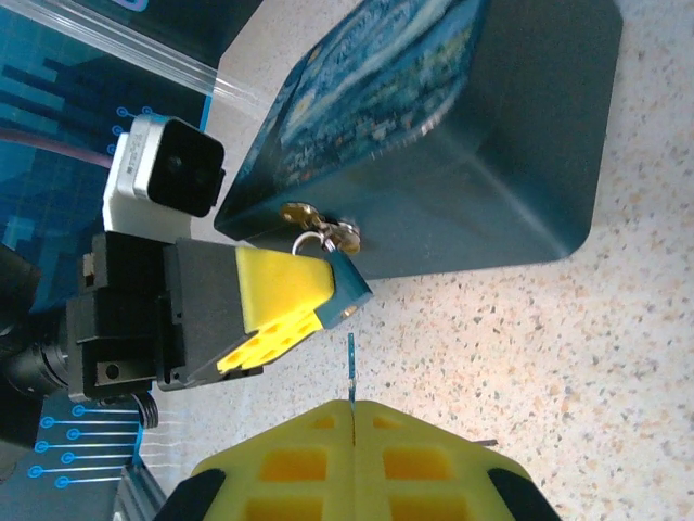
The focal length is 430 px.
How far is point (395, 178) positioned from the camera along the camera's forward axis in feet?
0.43

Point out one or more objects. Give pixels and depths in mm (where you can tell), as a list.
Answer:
- key (351, 369)
- painted box (510, 163): 117 mm

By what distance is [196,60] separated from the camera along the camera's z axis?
81.6cm

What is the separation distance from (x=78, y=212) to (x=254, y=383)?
536mm

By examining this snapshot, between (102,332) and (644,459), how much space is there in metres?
0.20

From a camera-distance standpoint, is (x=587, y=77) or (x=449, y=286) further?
(x=449, y=286)

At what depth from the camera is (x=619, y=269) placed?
160 millimetres

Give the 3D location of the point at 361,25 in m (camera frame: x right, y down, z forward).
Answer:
(0.006, -0.109, 0.192)

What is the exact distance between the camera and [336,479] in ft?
0.20

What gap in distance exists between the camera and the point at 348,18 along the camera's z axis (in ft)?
0.70

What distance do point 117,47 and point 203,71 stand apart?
0.15 metres

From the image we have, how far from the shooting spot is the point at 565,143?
133mm

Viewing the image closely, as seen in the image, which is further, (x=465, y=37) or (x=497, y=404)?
(x=497, y=404)

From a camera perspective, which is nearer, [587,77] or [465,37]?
[465,37]

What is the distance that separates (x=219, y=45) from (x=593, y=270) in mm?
791

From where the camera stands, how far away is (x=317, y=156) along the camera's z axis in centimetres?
15.7

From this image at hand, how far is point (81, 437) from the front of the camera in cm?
69.1

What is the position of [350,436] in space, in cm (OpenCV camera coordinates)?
(0.0, 3.0, 7.4)
